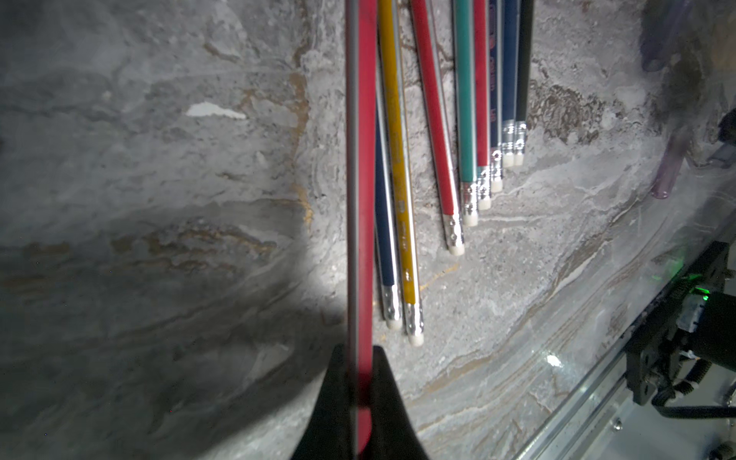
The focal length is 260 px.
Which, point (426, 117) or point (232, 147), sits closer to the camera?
point (232, 147)

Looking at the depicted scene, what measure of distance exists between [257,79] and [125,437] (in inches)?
4.20

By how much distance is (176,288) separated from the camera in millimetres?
76

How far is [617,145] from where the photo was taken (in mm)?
169

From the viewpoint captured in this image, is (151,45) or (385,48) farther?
(385,48)

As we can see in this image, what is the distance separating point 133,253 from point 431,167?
10.4cm

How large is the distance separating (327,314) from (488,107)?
102 mm

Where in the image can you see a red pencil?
(367, 159)

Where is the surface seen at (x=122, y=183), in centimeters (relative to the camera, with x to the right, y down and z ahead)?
(-6.3, -0.8, 6.7)

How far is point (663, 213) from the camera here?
216 millimetres

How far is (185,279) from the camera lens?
76 mm

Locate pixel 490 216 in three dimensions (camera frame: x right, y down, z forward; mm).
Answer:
(64, 0, 128)

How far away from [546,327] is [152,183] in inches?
8.46

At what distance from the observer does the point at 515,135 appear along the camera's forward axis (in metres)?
0.119

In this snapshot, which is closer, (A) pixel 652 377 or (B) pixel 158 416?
(B) pixel 158 416

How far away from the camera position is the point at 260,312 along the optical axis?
8.7cm

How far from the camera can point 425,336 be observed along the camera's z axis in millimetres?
121

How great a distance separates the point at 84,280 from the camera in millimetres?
67
